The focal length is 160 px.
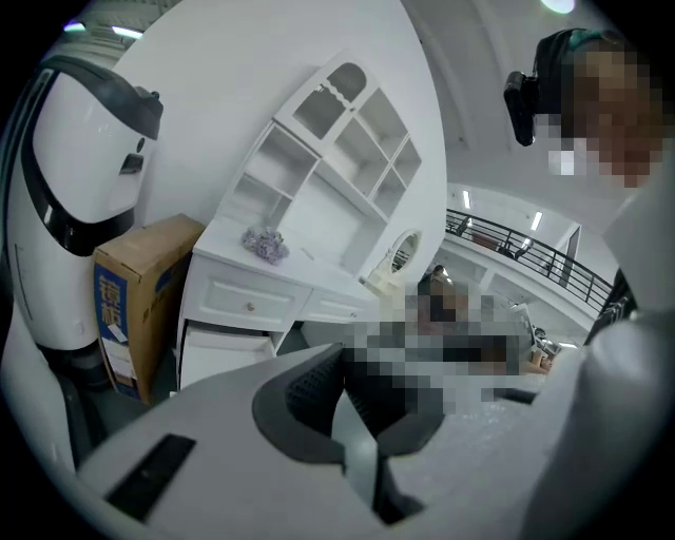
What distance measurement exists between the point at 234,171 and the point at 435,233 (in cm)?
256.2

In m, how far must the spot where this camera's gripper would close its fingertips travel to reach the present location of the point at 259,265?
0.422

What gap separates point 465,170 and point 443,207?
3.530 metres

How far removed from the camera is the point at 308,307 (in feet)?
1.979

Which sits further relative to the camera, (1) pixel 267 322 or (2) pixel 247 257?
(1) pixel 267 322

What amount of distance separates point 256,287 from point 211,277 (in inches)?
5.25

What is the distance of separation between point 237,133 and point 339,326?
1.404m

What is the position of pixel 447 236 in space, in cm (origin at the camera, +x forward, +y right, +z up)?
(399.3, 307.9, 90.3)

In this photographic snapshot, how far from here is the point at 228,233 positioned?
0.523 metres

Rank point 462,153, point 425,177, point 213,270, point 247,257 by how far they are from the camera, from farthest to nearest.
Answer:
point 462,153
point 425,177
point 247,257
point 213,270

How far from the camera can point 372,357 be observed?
82mm

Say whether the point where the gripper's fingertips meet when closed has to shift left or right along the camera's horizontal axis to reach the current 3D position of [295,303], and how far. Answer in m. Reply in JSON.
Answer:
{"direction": "left", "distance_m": 0.167}

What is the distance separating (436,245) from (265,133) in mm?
2725

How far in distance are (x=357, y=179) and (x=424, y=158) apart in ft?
3.349

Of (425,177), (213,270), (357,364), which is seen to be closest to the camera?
(357,364)

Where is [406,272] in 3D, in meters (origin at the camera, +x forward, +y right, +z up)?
(2.171, 0.954, -0.061)

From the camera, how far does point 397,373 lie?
6.4 cm

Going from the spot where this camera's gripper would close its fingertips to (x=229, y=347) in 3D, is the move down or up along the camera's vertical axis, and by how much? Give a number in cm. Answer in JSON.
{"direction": "down", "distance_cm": 27.1}

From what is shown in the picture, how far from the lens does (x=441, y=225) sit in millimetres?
2252

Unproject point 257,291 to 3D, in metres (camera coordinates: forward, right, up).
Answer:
(0.459, -0.253, -0.072)

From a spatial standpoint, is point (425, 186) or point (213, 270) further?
point (425, 186)

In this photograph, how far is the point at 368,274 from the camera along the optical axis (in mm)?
1710

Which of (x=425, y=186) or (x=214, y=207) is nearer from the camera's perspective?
(x=214, y=207)

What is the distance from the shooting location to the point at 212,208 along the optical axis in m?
0.694

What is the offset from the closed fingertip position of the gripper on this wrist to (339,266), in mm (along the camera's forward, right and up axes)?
(1187, -12, 70)

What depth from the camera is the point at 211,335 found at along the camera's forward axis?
1.557 ft

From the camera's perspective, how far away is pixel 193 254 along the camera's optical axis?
31.4 cm
